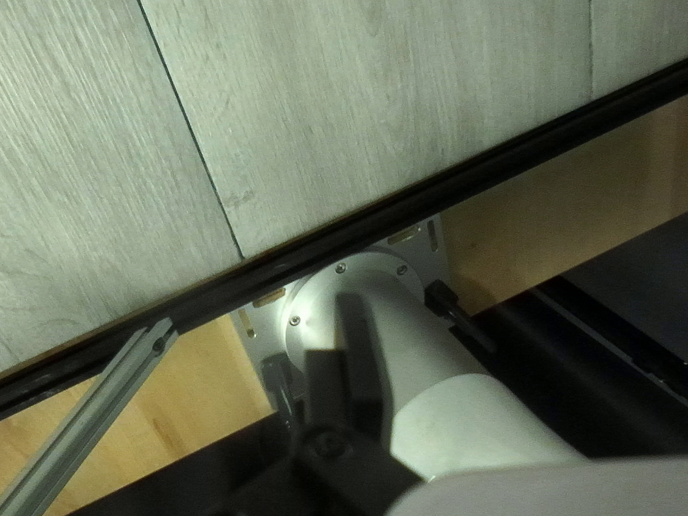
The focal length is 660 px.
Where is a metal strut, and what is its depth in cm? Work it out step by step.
Location: (43, 474)
Opposite edges: (18, 474), (52, 503)
Apparent size = √((52 − 18)² + (503 − 474)²) = 45 px
Actual size ≈ 2.6 cm
Distance = focal length × actual size / apparent size = 660 × 2.6 / 45 = 38.1 cm
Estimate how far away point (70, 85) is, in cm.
38.9
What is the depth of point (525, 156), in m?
0.51
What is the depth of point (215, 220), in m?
0.47
